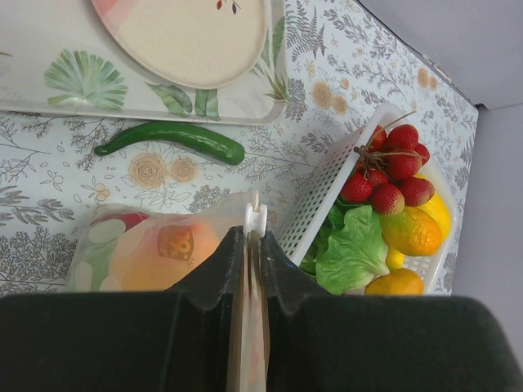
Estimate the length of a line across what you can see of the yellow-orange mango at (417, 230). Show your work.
Real size ≈ 7.0 cm
Edge pixels: (387, 242), (437, 224)
Size in the image = √((437 − 387)² + (242 − 224)²) = 53 px
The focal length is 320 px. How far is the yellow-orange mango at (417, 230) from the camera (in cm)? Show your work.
Distance = focal length × real size / size in the image = 320 × 7.0 / 53 = 42.3 cm
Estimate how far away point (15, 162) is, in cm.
28.4
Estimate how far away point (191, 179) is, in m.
0.38
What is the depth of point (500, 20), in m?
0.53
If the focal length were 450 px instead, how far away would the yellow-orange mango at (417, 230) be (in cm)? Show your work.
Distance = focal length × real size / size in the image = 450 × 7.0 / 53 = 59.4 cm
